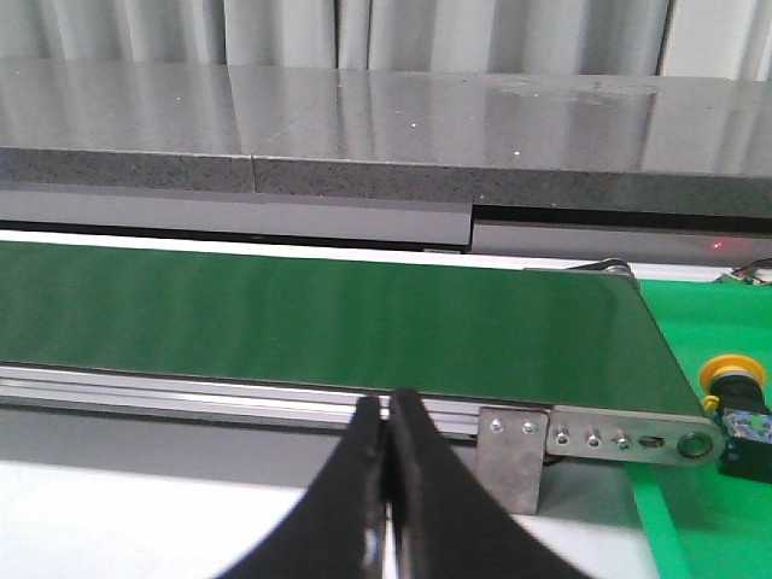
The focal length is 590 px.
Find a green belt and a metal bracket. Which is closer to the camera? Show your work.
Green belt: pixel (327, 319), depth: about 35.9 cm
Metal bracket: pixel (513, 452), depth: about 29.5 cm
Comparison: 29.5 < 35.9
Closer to the camera: metal bracket
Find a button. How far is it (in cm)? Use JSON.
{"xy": [736, 404], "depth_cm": 34.6}
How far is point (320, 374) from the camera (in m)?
0.311
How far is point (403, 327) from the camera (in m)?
0.350
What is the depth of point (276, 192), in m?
0.593
